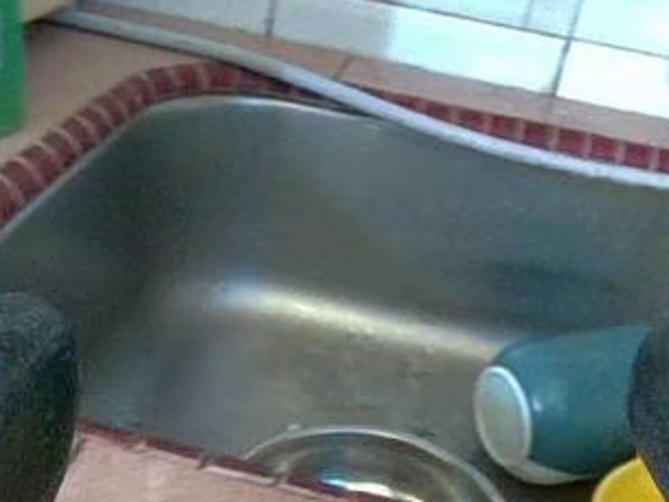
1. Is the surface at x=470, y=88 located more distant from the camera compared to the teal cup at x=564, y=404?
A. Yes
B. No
A.
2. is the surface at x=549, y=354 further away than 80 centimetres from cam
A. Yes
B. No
B.
